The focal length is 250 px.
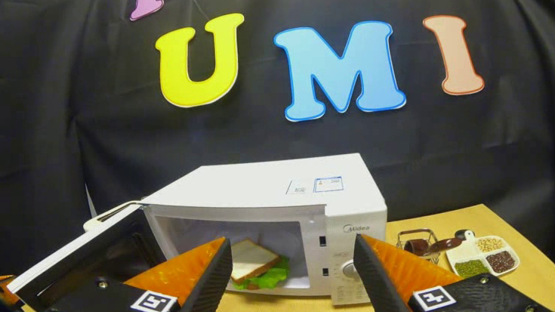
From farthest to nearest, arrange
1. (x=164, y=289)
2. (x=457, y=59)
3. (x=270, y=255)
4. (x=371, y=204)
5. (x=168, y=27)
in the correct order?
(x=168, y=27)
(x=457, y=59)
(x=270, y=255)
(x=371, y=204)
(x=164, y=289)

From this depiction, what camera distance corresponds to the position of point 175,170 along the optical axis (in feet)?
2.490

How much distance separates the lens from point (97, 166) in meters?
0.796

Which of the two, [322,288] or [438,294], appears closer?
[438,294]

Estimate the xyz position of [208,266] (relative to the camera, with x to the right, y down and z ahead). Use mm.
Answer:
(-37, 67, 113)

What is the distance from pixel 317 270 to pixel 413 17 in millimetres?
793

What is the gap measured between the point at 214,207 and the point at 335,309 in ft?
0.959

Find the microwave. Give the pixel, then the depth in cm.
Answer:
(289,218), 31.9 cm

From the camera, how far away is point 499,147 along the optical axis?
527mm

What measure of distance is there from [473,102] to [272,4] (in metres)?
0.711

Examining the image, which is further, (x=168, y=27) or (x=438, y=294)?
(x=168, y=27)

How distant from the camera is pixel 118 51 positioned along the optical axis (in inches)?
28.00

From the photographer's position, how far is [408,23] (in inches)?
21.57

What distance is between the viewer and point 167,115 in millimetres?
731

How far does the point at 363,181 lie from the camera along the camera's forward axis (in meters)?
0.374

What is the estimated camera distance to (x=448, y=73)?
21.59 inches

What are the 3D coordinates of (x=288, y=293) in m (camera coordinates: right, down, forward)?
(0.015, 0.288, 0.380)

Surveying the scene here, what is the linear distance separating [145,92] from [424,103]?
2.938 feet
